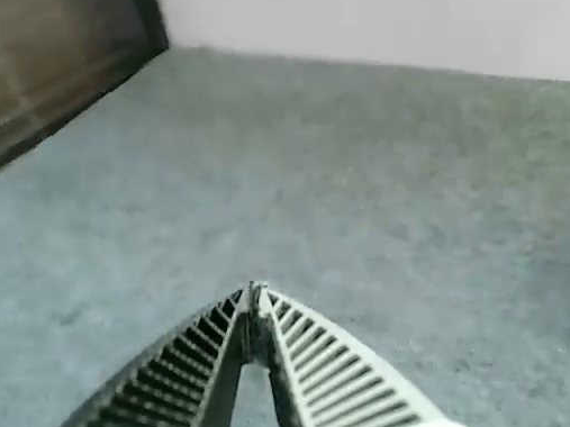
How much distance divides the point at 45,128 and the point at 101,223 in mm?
224

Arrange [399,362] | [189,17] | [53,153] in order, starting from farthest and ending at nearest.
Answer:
[189,17] > [53,153] > [399,362]

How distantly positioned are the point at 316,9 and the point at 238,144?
18.4cm

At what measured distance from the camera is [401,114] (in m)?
0.399

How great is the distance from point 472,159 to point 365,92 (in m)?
0.124

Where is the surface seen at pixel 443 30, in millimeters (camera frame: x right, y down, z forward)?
(139, -161, 450)

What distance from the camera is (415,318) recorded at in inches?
10.24

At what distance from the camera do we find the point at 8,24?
0.506m

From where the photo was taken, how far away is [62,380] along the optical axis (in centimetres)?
26.9

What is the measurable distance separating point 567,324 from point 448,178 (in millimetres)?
122

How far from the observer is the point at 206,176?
0.381 m

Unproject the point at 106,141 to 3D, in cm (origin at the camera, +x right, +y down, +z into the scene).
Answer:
(-15.7, -6.4, 44.8)

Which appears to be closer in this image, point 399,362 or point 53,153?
point 399,362

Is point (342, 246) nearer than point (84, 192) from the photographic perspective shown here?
Yes

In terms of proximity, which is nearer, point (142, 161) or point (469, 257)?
point (469, 257)

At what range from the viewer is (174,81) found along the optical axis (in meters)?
0.519

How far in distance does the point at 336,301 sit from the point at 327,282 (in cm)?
1.5

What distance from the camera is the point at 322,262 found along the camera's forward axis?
0.981ft

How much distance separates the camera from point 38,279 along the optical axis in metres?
0.330

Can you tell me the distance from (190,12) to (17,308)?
0.397m

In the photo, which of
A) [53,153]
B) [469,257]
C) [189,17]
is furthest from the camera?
[189,17]

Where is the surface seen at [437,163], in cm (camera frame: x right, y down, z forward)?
(10.4, -3.4, 34.7)

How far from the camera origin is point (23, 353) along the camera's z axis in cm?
28.7
